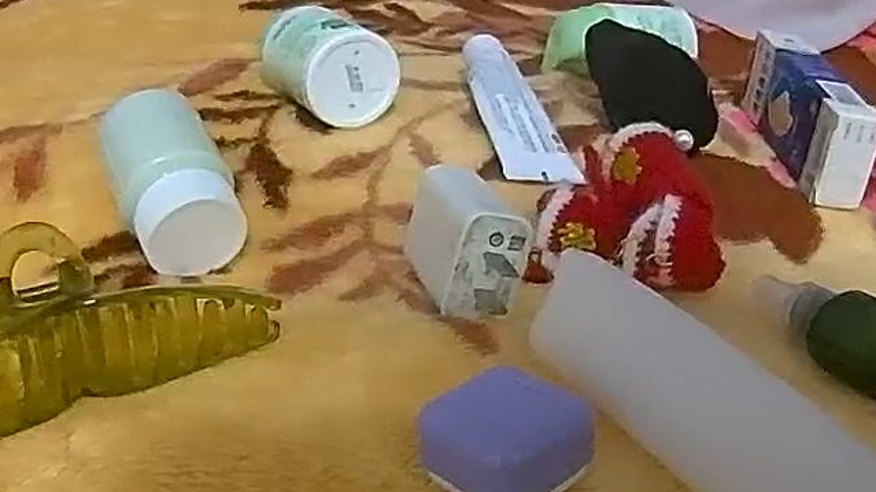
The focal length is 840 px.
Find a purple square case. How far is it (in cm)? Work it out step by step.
Location: (506, 441)
Edge pixels: (433, 398), (575, 480)
Size in pixels = √((575 − 433)² + (480 − 398)²) = 164 px
Real size ≈ 3.6 cm
Distance = focal length × real size / size in pixels = 840 × 3.6 / 164 = 18.4 cm
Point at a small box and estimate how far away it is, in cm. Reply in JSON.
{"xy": [816, 134], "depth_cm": 34.5}
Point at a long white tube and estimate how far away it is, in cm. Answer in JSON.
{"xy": [725, 437], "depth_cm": 16.0}
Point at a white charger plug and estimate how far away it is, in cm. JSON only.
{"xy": [468, 258], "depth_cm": 25.5}
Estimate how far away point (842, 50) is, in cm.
53.8
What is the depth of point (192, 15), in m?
0.50
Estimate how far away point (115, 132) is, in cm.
29.3
